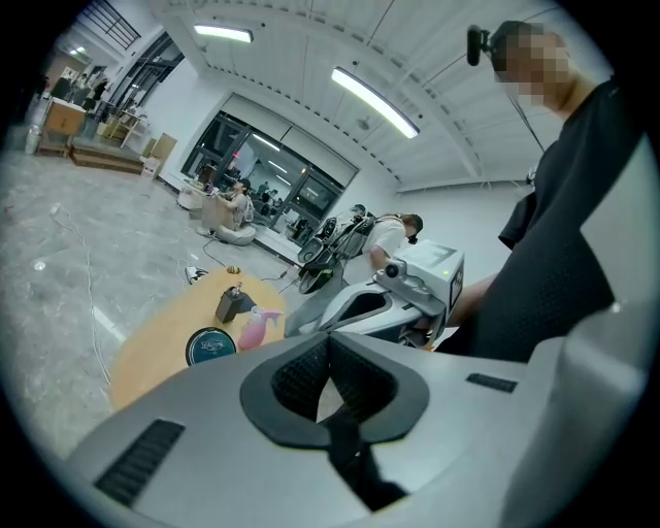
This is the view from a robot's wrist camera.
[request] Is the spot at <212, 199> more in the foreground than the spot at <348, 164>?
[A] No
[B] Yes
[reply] [B] Yes
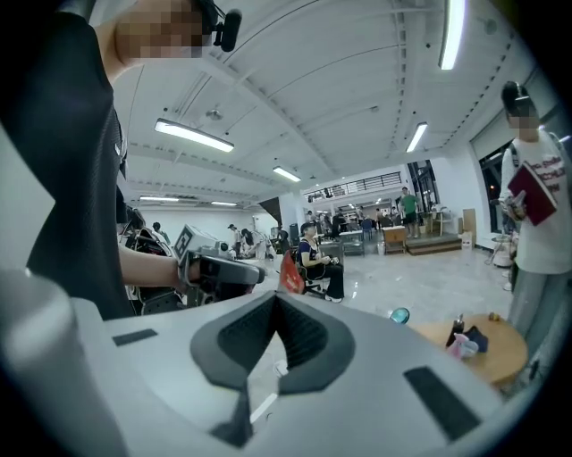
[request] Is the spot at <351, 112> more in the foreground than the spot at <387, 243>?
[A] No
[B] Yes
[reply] [B] Yes
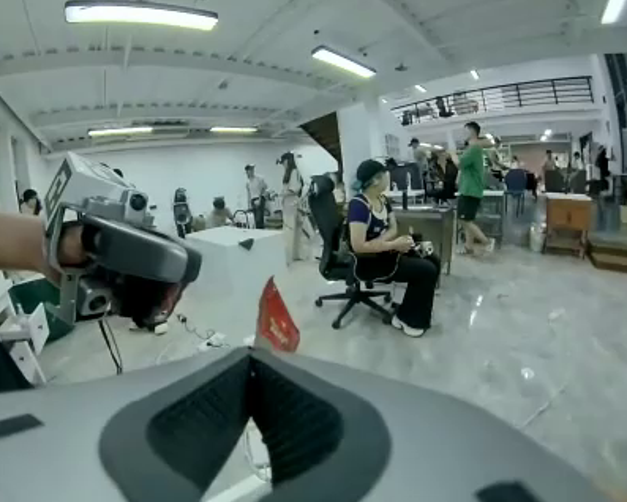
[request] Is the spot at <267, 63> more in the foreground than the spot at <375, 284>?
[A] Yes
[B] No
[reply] [B] No
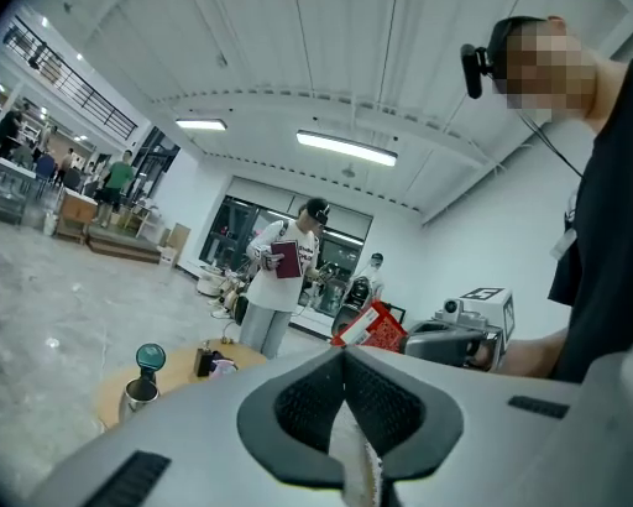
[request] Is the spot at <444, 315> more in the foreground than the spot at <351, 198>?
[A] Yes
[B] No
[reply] [A] Yes
